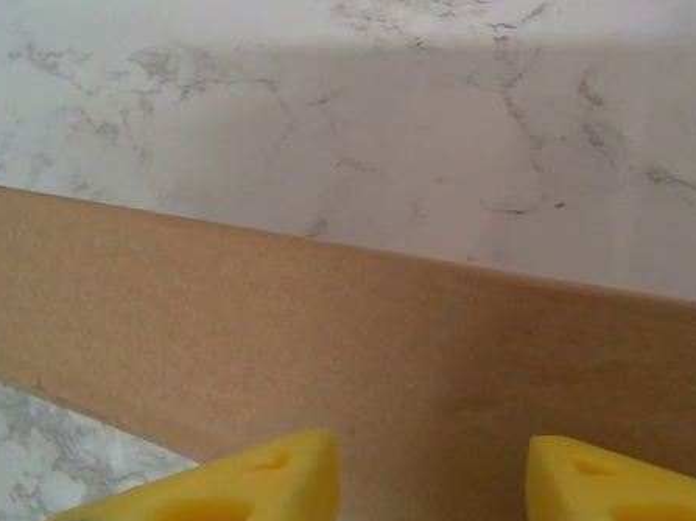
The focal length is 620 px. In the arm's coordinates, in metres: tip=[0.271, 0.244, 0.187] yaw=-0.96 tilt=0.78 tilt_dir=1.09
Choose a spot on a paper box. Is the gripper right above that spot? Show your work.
Paper box: pixel (399, 347)
Going straight down, the gripper lands at: (471, 452)
Error right in the image ≈ -0.015 m
Error up in the image ≈ 0.018 m
Image right, in the arm's axes = (cos(yaw), sin(yaw)) = (cos(-0.96), sin(-0.96)) = (0.574, -0.819)
Image up, in the arm's axes = (-sin(yaw), cos(yaw)) = (0.819, 0.574)
Move = error right × image right + error up × image up = -0.015 × (0.574, -0.819) + 0.018 × (0.819, 0.574) = (0.006, 0.023) m
New position = tip + move = (0.271, 0.244) + (0.006, 0.023) = (0.277, 0.267) m
Length of the move = √(0.006² + 0.023²) = 0.024 m
Lined up (within 0.02 m)? 0.024 ≥ 0.02, so no
